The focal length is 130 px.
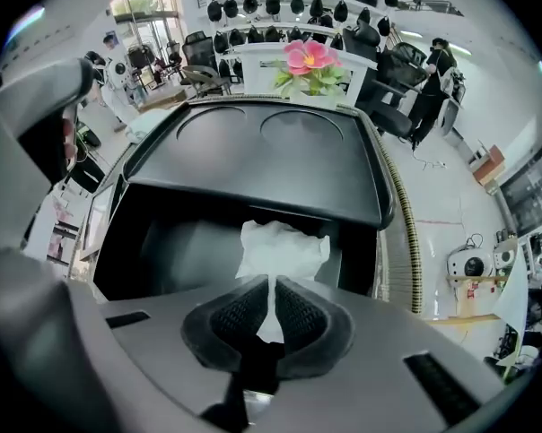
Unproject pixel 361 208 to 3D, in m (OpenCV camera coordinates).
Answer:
(0.068, -0.006, 0.092)

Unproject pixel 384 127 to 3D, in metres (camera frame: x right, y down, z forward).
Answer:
(0.850, -0.653, 0.721)

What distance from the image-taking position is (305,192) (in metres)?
0.10

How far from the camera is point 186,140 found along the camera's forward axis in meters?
0.12

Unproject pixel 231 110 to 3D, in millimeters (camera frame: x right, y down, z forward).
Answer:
(-52, -139, 147)

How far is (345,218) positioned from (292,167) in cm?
5.9

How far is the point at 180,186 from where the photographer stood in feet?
0.34

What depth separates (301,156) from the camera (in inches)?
4.46

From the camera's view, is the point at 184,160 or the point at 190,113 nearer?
the point at 184,160

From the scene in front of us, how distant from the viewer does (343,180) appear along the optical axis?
0.334 feet

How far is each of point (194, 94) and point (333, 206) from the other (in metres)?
3.37

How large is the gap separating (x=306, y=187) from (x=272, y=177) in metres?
0.03

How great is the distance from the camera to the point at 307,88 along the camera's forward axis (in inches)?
6.27

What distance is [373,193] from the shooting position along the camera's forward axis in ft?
0.32

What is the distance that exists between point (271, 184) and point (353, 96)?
31.09 inches

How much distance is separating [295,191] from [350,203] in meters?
0.04

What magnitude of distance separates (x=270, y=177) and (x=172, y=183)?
8.7 centimetres

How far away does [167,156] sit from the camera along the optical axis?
116 millimetres

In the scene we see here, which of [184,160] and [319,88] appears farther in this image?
[319,88]

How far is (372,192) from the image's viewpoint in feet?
0.32
